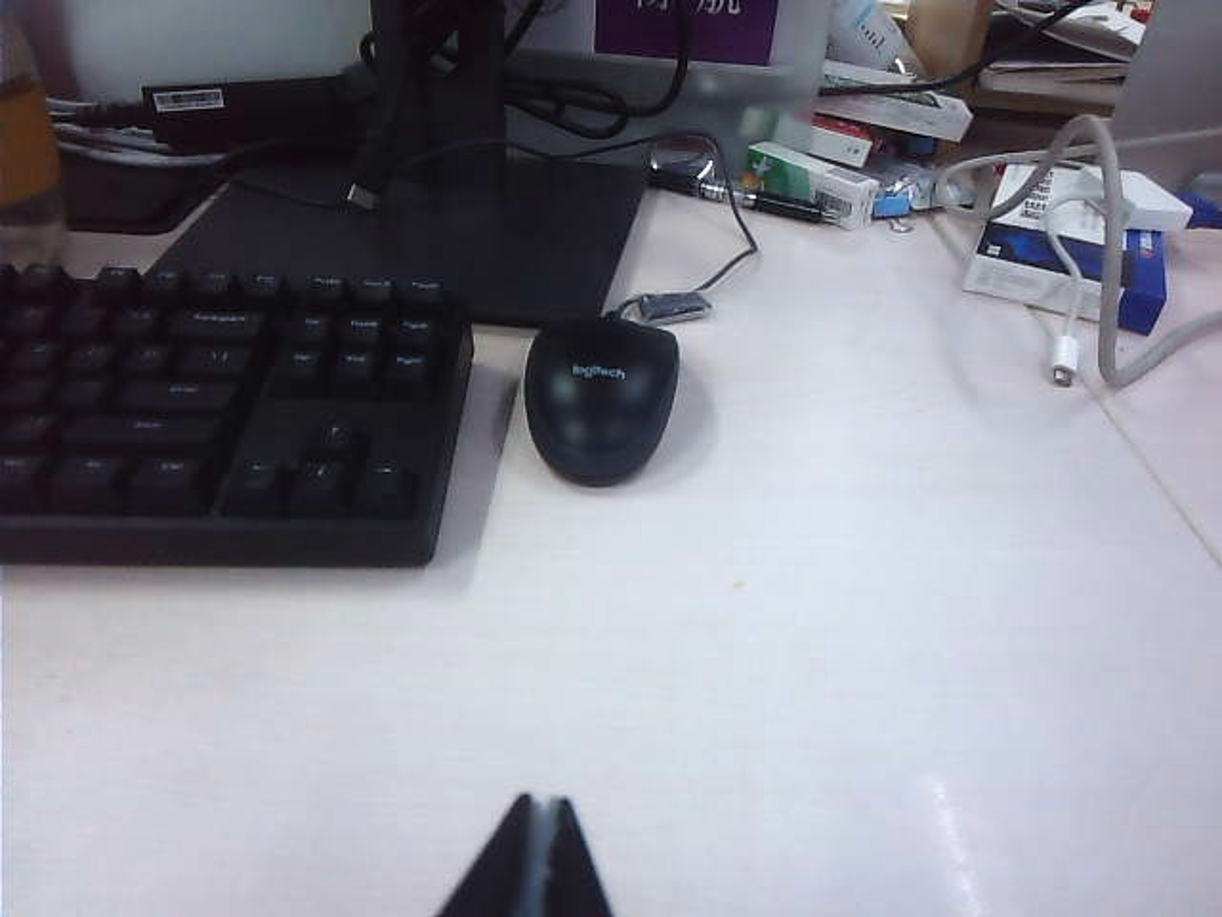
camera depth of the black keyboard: 29.7 centimetres
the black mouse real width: 5.8 centimetres
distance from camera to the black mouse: 32.6 centimetres
